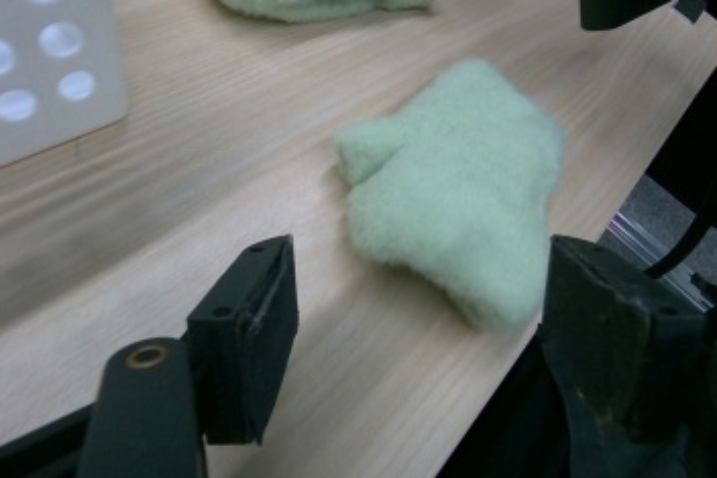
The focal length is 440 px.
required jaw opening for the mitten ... 3.0 in
